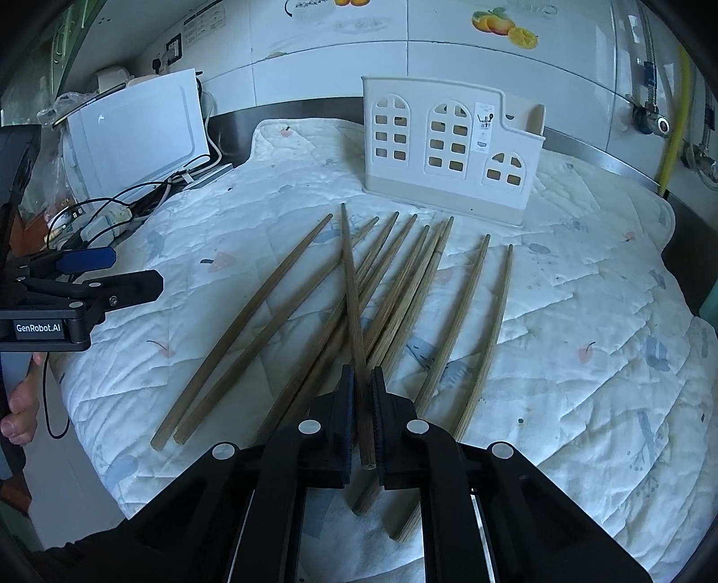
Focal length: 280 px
Is the white quilted mat at pixel (584, 314) nearer than 72 mm to the camera or not? Answer: no
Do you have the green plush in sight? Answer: no
How far is pixel (383, 242) from me, looking through this camera in millimetres? Answer: 225
